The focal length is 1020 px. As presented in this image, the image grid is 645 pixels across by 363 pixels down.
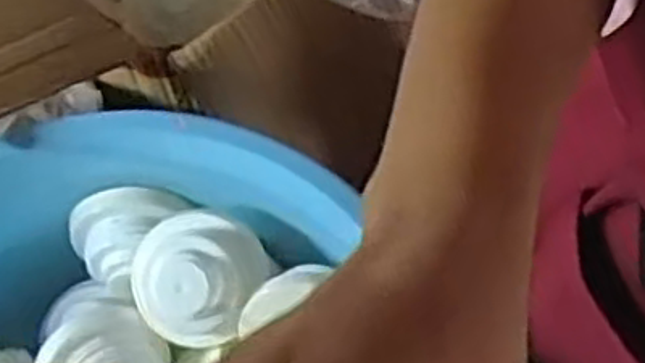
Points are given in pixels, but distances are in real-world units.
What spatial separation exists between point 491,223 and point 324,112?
1.737 feet

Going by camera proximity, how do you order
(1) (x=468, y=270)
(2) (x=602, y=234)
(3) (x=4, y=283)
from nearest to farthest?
(1) (x=468, y=270) < (2) (x=602, y=234) < (3) (x=4, y=283)

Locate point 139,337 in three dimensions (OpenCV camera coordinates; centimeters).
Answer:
(-11.1, 9.5, 62.4)

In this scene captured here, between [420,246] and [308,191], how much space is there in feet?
1.113

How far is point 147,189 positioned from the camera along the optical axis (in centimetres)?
63.7

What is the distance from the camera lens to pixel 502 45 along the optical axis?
11.93 inches

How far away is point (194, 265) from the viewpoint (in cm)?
58.0

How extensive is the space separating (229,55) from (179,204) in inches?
5.06

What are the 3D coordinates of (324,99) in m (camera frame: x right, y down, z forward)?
(0.002, -0.062, 0.768)

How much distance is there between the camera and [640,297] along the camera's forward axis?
49.6cm

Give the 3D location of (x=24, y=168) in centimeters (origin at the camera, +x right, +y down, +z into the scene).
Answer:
(-17.4, -0.8, 60.4)

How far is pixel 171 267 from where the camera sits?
0.581 metres

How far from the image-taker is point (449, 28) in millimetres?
311

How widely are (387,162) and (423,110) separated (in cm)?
2.1

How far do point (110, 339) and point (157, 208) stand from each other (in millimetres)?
84

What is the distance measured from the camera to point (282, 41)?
722mm

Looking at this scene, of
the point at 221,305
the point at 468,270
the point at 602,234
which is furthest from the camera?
the point at 221,305

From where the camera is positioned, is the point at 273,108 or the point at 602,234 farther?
the point at 273,108

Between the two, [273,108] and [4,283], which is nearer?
[4,283]

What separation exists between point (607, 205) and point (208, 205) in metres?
0.256

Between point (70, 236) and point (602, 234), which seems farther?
point (70, 236)

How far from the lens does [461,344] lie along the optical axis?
0.228 metres

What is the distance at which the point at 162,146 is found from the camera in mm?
605
